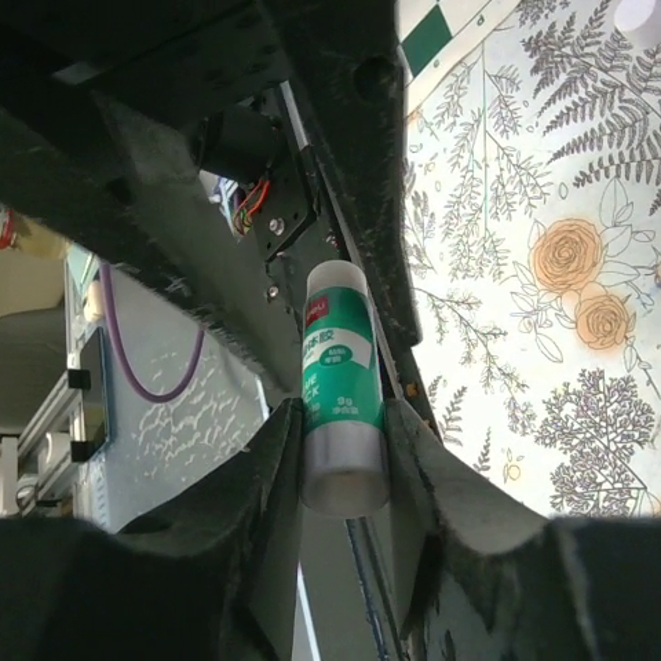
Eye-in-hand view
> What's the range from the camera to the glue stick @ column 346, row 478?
Around 122 millimetres.
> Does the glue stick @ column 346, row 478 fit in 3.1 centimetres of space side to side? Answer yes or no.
Yes
